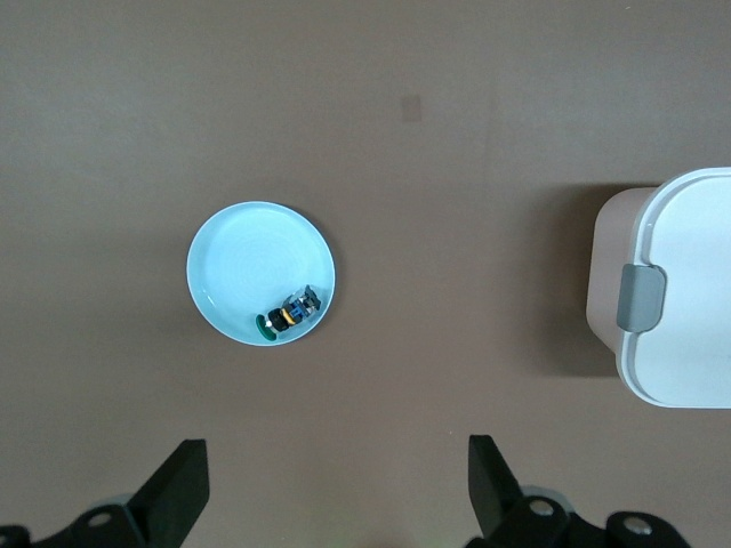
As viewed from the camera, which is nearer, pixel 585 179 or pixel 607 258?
pixel 607 258

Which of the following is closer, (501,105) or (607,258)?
(607,258)

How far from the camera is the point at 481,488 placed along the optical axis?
0.427 ft

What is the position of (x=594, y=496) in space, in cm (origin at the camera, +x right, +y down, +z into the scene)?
(32.7, 31.5, 63.7)

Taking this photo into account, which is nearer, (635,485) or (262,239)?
(262,239)

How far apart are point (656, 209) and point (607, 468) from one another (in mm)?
416

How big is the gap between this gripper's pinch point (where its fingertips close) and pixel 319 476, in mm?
524

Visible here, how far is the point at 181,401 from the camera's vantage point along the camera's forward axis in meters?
0.61

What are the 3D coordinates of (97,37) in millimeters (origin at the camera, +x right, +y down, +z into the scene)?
(-311, -277, 503)

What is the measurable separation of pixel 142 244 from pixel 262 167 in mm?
185

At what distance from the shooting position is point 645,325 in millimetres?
409

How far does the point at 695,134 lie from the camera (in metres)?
0.52

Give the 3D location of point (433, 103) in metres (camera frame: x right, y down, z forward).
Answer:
(0.075, -0.205, 0.514)

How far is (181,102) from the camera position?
20.39 inches

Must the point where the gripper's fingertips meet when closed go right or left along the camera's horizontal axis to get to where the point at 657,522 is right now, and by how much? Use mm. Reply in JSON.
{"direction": "right", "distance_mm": 73}

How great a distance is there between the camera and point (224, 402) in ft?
2.00

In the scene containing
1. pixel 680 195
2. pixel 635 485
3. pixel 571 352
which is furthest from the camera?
pixel 635 485

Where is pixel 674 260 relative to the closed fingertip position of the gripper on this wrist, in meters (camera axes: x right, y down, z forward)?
(0.285, -0.079, 0.231)

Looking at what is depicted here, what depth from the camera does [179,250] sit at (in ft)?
1.84

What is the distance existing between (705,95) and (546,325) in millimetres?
323

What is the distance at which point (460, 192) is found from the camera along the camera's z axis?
1.764 feet

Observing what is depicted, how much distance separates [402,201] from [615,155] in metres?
0.26

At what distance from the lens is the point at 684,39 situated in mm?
495

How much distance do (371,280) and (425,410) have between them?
0.650ft

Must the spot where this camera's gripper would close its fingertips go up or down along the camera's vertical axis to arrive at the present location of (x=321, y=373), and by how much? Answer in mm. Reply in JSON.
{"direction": "down", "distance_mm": 66}

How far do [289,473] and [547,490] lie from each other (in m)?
0.37

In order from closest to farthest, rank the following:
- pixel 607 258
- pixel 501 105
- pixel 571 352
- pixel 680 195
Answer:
pixel 680 195
pixel 607 258
pixel 501 105
pixel 571 352
